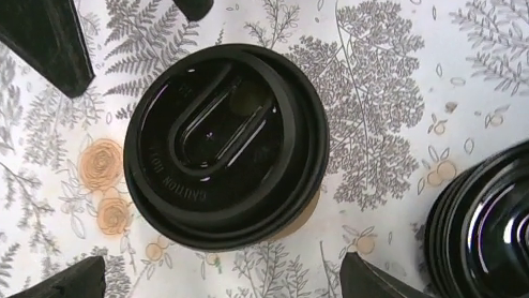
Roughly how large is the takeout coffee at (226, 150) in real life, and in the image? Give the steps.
Actual size ≈ 8.2 cm
Edge pixels: (226, 45), (226, 250)
Size in the image = 250 − 45 = 205 px
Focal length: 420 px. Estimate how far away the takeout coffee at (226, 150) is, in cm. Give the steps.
Distance from the camera = focal length × actual size ÷ size in the image = 420 × 8.2 ÷ 205 = 16.8 cm
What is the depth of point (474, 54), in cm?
23.7
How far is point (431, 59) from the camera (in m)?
0.24
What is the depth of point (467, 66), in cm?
23.7
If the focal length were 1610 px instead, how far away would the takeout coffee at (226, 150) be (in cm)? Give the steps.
Distance from the camera = focal length × actual size ÷ size in the image = 1610 × 8.2 ÷ 205 = 64.4 cm
